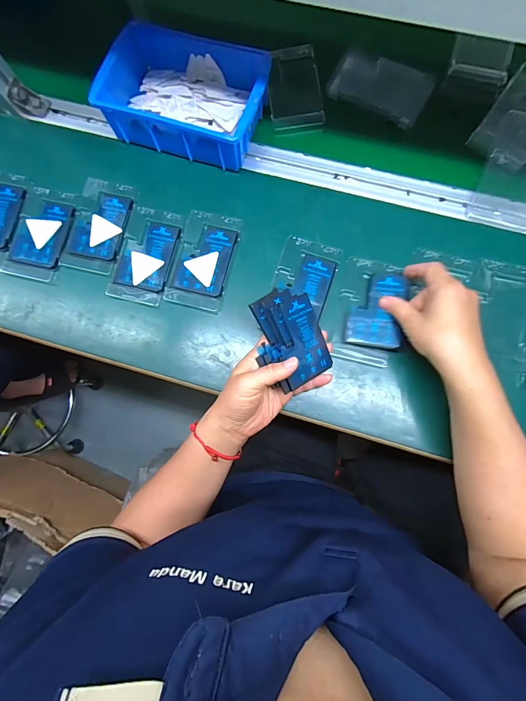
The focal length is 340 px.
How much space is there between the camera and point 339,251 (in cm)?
42.8

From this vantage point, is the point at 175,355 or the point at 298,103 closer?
the point at 175,355

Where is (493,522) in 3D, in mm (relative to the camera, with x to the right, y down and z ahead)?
(219, 164, 326)

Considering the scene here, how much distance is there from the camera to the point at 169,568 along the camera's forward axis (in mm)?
244

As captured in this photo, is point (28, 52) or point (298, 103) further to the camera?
point (28, 52)

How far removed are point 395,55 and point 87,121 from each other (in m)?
0.44

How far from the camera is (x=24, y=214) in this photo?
18.08 inches

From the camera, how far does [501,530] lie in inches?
12.63

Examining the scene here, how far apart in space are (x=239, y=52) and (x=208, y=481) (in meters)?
0.53

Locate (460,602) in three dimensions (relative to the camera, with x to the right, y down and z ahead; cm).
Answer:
(13.7, 17.4, 23.8)

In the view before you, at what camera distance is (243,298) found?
0.43 meters

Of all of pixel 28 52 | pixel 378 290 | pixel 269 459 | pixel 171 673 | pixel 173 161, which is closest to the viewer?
pixel 171 673

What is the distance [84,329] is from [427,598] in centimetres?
44.4

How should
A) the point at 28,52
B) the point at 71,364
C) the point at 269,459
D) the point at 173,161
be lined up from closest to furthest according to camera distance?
the point at 173,161, the point at 269,459, the point at 28,52, the point at 71,364

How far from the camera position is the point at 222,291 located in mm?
434

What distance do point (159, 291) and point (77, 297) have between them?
11.0 centimetres

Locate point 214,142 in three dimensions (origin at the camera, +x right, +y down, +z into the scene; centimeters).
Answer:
(-5.9, -25.3, 41.8)

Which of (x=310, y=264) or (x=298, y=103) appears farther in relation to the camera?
(x=298, y=103)

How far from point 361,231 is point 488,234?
162 mm

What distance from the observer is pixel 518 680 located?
19.0 centimetres

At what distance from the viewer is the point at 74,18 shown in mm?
623

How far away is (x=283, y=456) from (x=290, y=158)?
1.418 ft

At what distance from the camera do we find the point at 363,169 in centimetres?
45.9
